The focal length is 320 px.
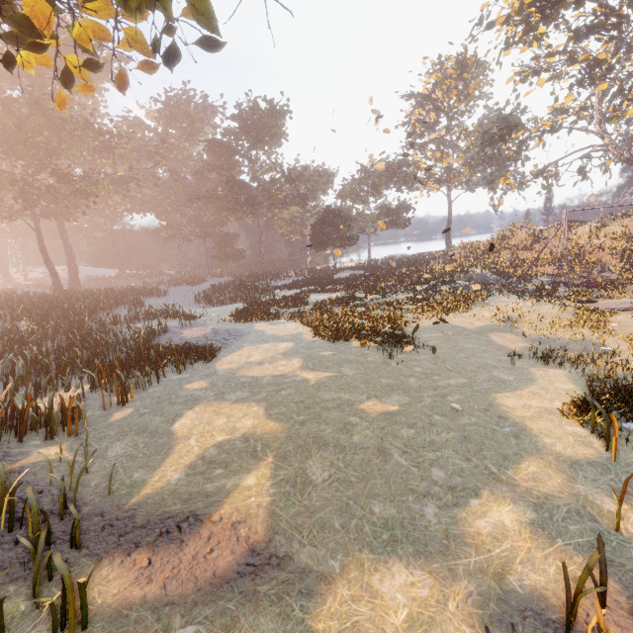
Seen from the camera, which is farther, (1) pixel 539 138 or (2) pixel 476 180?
(2) pixel 476 180

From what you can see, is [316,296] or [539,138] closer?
[316,296]

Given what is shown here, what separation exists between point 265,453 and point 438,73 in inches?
2519

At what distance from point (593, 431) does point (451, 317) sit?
1082cm

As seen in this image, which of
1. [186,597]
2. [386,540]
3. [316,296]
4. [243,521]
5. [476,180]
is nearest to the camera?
[186,597]

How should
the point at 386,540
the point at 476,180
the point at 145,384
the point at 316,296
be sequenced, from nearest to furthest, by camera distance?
the point at 386,540 < the point at 145,384 < the point at 316,296 < the point at 476,180

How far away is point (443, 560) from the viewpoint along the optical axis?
4652 mm

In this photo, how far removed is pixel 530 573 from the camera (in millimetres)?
4395

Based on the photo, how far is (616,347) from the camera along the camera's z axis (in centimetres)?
1213

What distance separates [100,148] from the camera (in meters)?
39.7

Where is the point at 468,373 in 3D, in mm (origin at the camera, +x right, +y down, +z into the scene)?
(5029, 1884, 10484)

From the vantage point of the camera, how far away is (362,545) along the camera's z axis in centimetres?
494

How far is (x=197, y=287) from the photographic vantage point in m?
45.3

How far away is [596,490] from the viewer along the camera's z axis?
555 cm

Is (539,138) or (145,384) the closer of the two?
(145,384)

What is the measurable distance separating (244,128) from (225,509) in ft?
170

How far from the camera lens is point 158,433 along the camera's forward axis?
8398 millimetres

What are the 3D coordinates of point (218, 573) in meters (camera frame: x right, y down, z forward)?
(-1.41, 3.69, 4.55)

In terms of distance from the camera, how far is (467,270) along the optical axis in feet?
105

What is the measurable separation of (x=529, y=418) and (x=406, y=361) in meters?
4.51

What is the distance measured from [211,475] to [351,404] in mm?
4094

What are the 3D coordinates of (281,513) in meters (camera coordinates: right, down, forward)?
(-0.62, 3.48, 5.58)

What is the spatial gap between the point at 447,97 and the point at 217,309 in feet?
181
